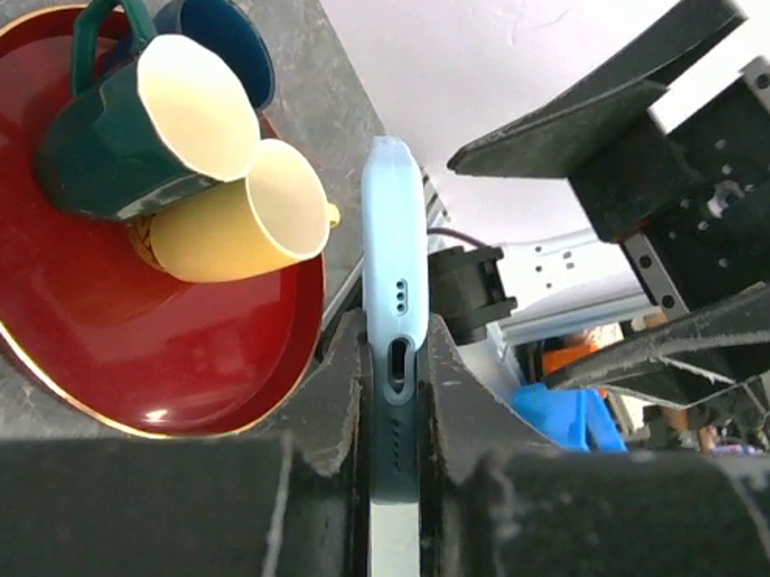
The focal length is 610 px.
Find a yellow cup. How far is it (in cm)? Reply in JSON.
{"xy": [262, 223], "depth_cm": 35.7}
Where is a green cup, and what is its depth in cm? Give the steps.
Position in the image: (165, 129)
Endpoints: (71, 95), (257, 150)
Size in the image = sqrt((257 - 71)^2 + (150 - 95)^2) = 194 px
Real size ≈ 10.2 cm
Distance from the camera = focal length * real size / size in the image = 610 * 10.2 / 194 = 32.1 cm
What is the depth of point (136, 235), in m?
0.402
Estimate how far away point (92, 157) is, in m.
0.317
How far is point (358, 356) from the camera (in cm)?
11.1
